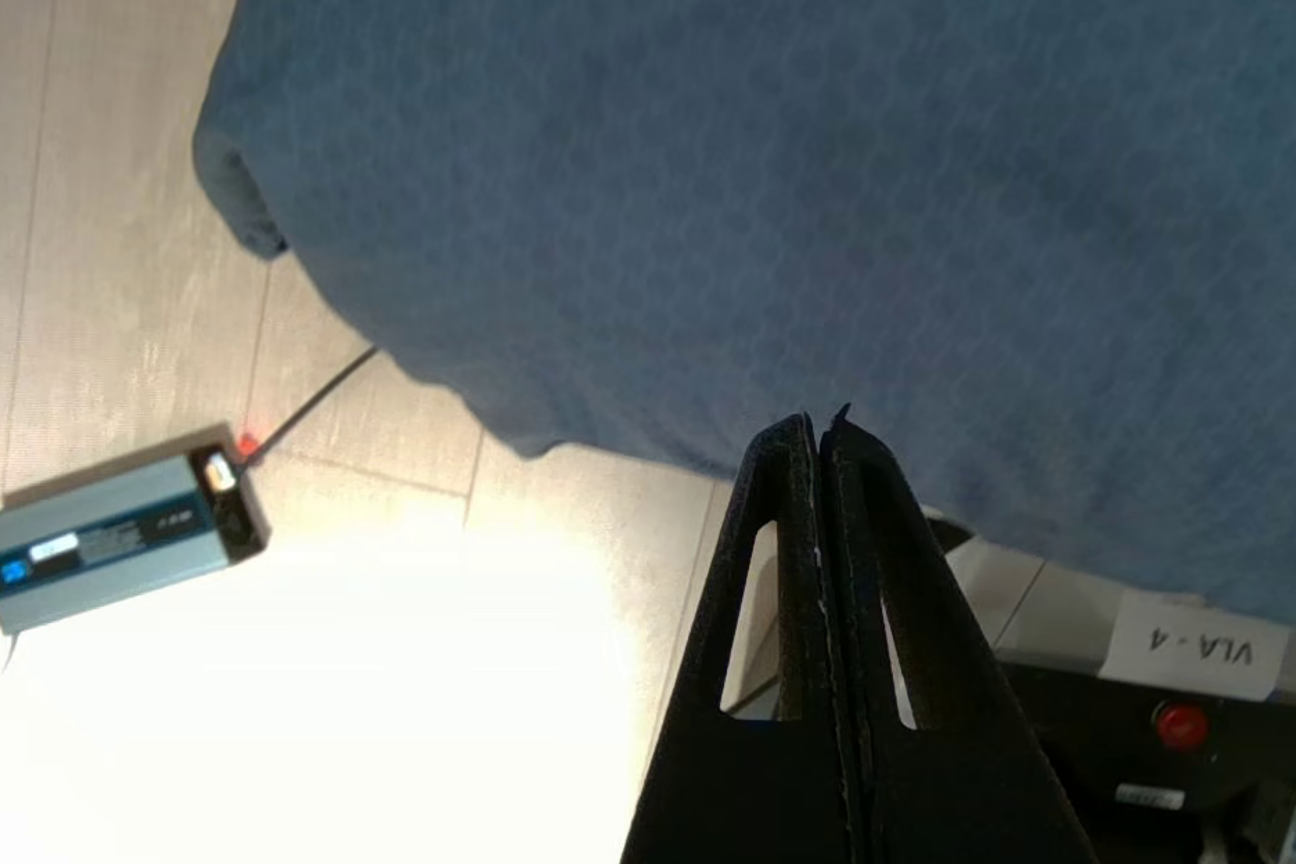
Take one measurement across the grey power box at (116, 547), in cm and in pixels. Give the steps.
Actual size ~ 9.8 cm
Opposite edges: (94, 480), (132, 594)
Size in pixels = sqrt((132 - 94)**2 + (594 - 480)**2) = 120 px
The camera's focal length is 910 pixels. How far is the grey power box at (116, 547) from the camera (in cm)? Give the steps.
Distance = focal length * actual size / size in pixels = 910 * 9.8 / 120 = 74.3 cm
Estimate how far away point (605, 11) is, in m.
0.17
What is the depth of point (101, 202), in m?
0.70
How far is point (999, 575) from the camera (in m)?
0.52
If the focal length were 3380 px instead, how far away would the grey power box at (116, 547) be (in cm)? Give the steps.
Distance = focal length * actual size / size in pixels = 3380 * 9.8 / 120 = 276.0 cm
